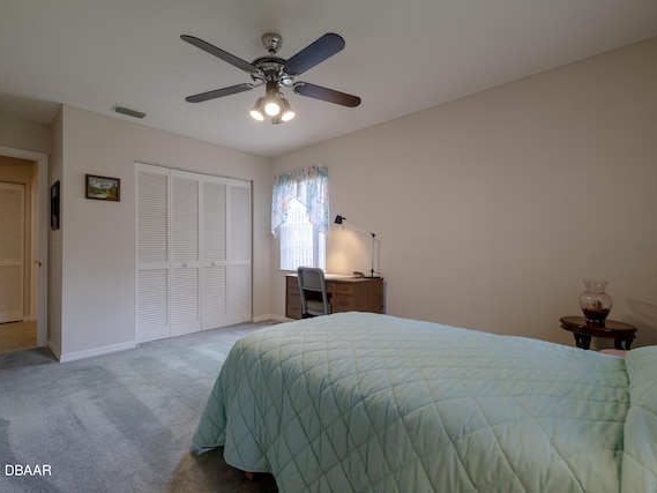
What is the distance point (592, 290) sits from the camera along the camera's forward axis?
2201 mm

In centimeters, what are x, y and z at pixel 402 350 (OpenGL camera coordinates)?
(31, -44, -138)

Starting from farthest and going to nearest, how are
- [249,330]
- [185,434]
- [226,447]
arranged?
[249,330], [185,434], [226,447]

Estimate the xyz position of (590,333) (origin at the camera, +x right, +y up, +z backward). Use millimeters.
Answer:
(1662, -549, -2074)

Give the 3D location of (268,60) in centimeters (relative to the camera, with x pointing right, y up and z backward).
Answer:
(-40, 123, -215)

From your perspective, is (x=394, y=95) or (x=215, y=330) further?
(x=215, y=330)

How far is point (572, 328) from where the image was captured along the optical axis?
2140 millimetres

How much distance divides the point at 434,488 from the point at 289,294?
3490mm

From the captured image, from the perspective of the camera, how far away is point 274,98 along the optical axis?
2206mm

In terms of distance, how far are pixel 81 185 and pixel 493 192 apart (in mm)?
4044

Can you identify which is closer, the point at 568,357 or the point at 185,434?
the point at 568,357

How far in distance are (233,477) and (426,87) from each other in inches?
124

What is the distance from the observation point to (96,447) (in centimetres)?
185

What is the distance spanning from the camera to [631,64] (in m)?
2.28

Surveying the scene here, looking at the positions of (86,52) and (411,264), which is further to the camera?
(411,264)

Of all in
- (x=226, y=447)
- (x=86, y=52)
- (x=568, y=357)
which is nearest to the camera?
(x=568, y=357)

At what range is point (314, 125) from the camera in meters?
3.78

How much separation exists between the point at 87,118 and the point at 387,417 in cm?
404

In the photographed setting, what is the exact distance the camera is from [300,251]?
4753 millimetres

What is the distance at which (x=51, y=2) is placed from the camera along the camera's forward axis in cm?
190

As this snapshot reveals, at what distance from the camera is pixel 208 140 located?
4344 mm

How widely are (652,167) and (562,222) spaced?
60cm

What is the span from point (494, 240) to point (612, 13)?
1664 mm
